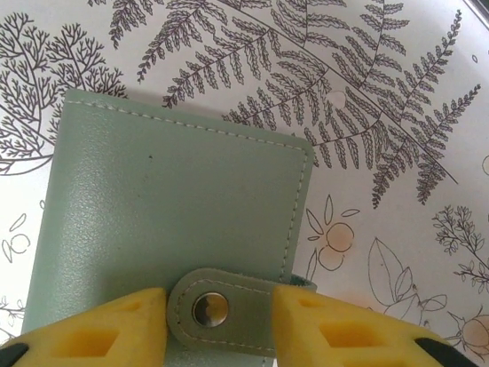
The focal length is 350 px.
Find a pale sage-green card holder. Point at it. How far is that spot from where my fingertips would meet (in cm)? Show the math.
Where the fingertips would meet: pixel (220, 302), depth ≈ 9.3 cm
Pale sage-green card holder: pixel (164, 197), depth ≈ 9.3 cm
Ahead = object depth − fingertip depth = 9.3 − 9.3 = 0.0 cm
Right of the fingertips ≈ -1.5 cm
Down from the fingertips ≈ -2.8 cm
Straight-line distance = √(ahead² + right² + down²) = √(0.0² + (-1.5)² + (-2.8)²) = 3.2 cm
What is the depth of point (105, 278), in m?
0.092
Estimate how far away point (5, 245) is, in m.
0.106
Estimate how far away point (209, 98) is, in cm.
11.4
